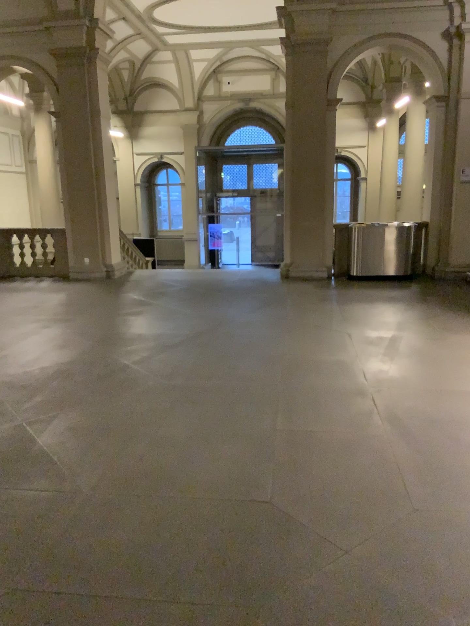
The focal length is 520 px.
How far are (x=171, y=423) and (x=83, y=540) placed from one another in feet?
4.30

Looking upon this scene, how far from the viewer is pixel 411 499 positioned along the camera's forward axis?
2.70 metres

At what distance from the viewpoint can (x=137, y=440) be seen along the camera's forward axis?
3.43 meters

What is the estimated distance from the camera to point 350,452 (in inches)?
126

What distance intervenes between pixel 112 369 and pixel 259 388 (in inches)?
56.1

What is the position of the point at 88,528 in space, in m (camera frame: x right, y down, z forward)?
(-0.70, 1.07, 2.52)

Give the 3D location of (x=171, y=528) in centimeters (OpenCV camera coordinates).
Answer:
(-30, 107, 251)

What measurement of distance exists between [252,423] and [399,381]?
1.47m

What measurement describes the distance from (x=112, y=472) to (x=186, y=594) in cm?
107

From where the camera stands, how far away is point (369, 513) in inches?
102

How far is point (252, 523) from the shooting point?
2539mm

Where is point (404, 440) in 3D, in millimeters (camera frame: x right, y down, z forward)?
(1088, 859, 3346)

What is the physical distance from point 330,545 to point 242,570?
0.43m

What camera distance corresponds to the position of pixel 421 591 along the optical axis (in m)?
2.09

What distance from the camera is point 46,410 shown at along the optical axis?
3914mm

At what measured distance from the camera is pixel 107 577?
86.5 inches

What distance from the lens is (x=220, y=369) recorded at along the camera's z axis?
189 inches
